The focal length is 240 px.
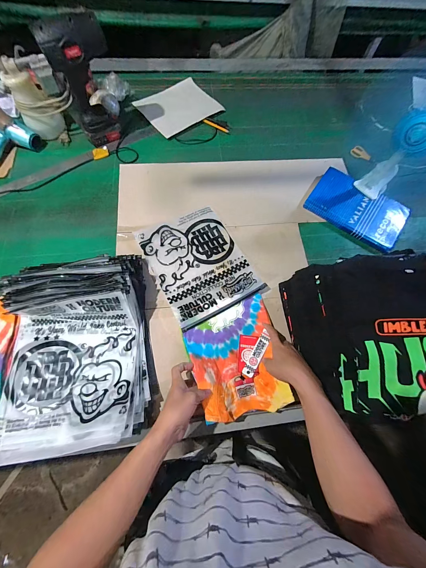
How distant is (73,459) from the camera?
1243 millimetres

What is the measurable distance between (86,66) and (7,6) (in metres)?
1.327

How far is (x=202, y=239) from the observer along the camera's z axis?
684 millimetres

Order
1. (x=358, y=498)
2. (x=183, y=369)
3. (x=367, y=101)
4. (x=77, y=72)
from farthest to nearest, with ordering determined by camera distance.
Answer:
(x=367, y=101), (x=77, y=72), (x=183, y=369), (x=358, y=498)

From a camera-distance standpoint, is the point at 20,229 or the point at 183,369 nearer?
the point at 183,369

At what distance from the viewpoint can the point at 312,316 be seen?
50.5 centimetres

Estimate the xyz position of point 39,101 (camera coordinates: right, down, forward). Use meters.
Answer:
(-0.525, -0.551, 0.719)

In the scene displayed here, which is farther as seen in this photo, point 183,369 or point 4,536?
point 4,536

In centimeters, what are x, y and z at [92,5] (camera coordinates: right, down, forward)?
(-63.2, -146.4, 125.1)

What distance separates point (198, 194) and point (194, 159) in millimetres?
148

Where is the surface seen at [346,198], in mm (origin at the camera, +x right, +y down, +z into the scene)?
(412, -262, 732)

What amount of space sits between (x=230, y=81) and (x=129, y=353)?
1.099 m

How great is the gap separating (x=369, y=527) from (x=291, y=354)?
0.822ft

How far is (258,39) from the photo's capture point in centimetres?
131.9

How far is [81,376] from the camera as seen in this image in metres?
0.512

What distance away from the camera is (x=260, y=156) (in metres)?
0.824

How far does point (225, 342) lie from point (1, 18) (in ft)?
6.833

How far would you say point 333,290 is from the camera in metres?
0.442

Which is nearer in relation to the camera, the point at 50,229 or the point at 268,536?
the point at 268,536

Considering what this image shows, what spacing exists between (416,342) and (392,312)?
0.056 m

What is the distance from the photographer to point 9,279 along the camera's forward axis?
0.494 metres

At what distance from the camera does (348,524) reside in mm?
339

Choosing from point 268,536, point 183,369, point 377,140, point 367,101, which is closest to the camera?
point 268,536
